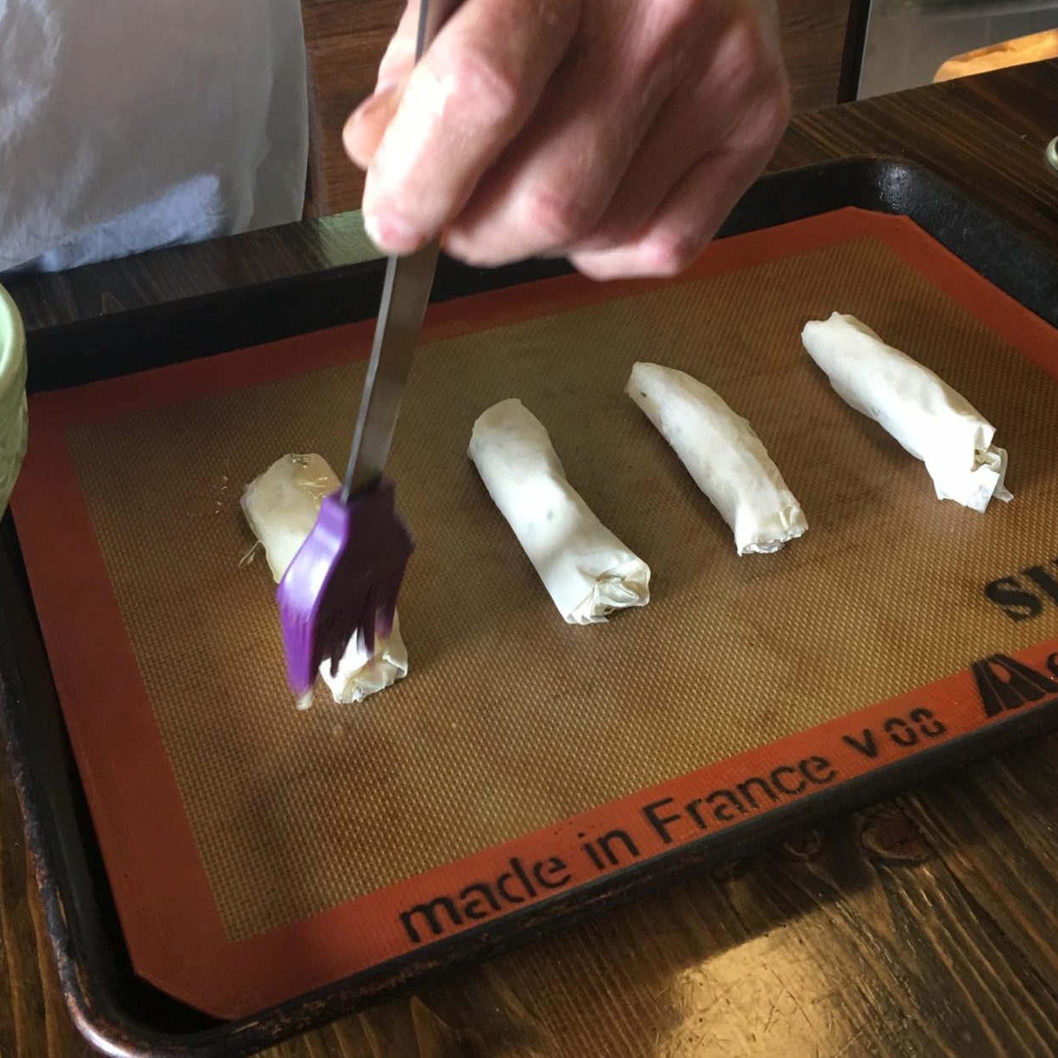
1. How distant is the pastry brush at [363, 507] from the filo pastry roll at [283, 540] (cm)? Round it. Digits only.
8
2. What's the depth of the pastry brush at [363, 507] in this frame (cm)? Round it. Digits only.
65
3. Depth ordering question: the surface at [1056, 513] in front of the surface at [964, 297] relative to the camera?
Yes
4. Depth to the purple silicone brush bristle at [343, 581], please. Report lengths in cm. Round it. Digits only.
65
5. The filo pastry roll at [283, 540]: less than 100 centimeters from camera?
Yes
